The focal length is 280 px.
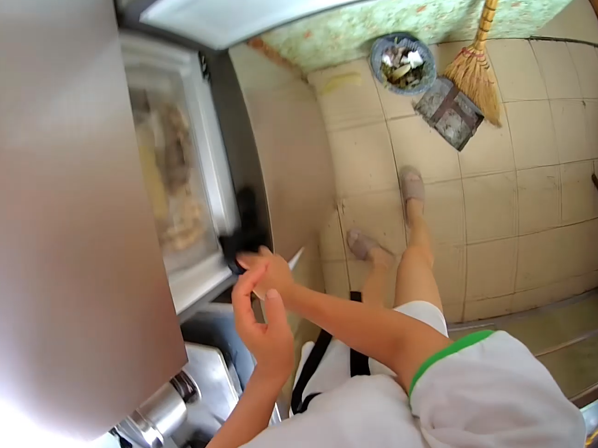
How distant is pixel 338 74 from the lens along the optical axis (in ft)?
3.588

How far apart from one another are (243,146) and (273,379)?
432 mm

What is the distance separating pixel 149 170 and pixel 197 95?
0.667ft

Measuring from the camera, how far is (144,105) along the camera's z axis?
398mm

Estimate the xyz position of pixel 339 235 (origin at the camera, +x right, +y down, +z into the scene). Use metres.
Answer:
(0.189, 0.053, 1.299)

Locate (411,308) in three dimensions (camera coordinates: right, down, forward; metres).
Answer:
(0.225, 0.161, 0.506)

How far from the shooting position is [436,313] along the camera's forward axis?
1.688ft

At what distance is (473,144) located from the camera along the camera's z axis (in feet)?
3.232

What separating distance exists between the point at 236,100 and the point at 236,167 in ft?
0.466

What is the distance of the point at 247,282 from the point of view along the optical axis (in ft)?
1.048

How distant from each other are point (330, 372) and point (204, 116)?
53.3 cm

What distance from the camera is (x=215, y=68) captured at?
513mm

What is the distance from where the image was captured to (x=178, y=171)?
0.475 m

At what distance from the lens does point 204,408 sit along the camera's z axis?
2.038 feet

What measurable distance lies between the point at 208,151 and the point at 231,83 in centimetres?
15.2

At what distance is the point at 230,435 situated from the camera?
30.4 cm

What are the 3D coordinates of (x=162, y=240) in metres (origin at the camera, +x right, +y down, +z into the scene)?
(-0.230, 0.029, 0.442)
